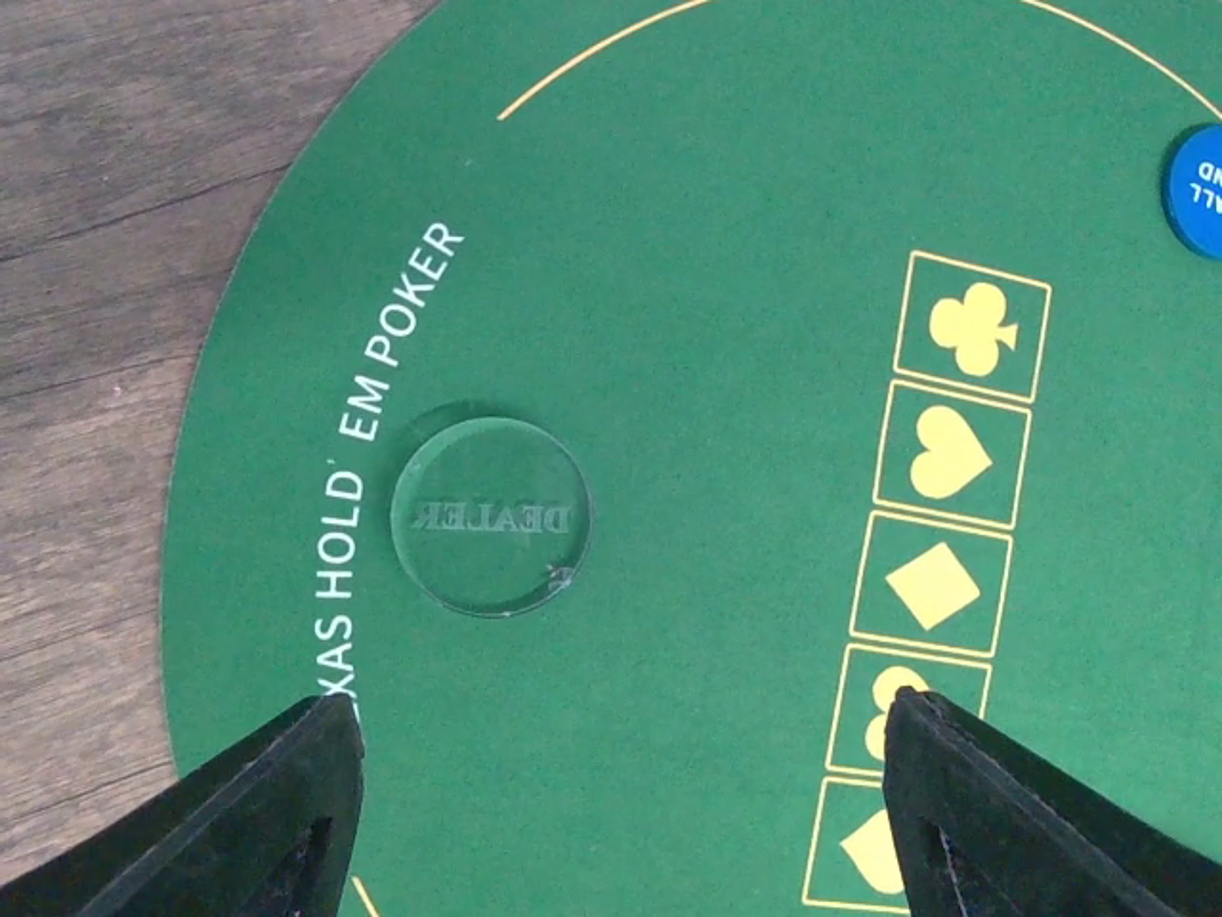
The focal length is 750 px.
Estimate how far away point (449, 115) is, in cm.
23.1
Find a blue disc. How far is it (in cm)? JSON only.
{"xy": [1194, 172], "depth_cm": 27.3}
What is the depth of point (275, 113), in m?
0.224
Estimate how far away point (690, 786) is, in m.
0.242
